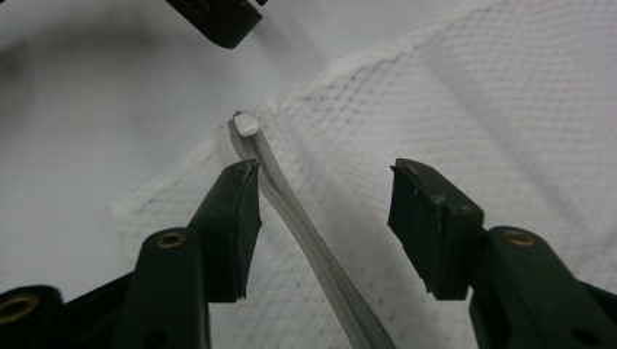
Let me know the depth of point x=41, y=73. 8.7 in
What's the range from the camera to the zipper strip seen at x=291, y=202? 6.0 in
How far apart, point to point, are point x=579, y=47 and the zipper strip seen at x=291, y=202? 6.9 in
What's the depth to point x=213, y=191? 3.3 in
